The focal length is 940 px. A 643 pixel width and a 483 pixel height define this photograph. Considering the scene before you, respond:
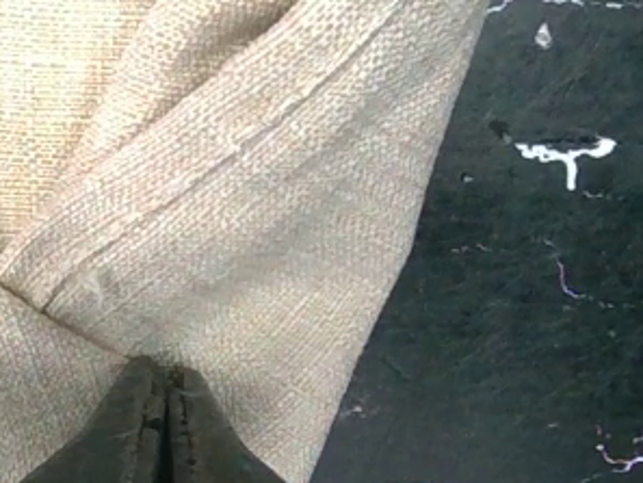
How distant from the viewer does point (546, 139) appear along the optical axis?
0.515ft

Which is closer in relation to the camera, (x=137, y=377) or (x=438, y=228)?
(x=137, y=377)

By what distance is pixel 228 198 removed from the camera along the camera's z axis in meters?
0.12

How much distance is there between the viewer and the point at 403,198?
0.14m

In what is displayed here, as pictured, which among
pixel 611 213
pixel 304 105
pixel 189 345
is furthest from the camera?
pixel 611 213

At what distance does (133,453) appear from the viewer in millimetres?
100

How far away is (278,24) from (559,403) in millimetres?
92

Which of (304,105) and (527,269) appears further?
(527,269)

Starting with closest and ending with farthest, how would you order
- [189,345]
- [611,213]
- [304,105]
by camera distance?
[304,105]
[189,345]
[611,213]

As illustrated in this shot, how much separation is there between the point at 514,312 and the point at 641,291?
22 millimetres

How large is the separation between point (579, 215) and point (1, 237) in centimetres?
9.4

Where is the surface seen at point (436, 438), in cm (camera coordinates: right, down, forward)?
(2.0, 3.5, 17.0)

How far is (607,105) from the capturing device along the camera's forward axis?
0.16 m

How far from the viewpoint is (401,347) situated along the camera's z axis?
163 millimetres

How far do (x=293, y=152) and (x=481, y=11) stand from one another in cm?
3.2

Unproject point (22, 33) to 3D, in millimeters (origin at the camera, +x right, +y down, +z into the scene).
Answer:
(-42, -29, 128)

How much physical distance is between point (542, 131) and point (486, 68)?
0.01 meters

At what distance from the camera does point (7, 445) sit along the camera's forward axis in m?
0.13

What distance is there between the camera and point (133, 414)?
11.3 centimetres

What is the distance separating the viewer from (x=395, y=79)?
0.12 m

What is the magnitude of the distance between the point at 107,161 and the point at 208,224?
1.6 centimetres

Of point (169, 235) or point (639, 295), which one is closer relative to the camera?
point (169, 235)

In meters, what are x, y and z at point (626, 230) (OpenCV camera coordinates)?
(0.050, -0.002, 0.165)
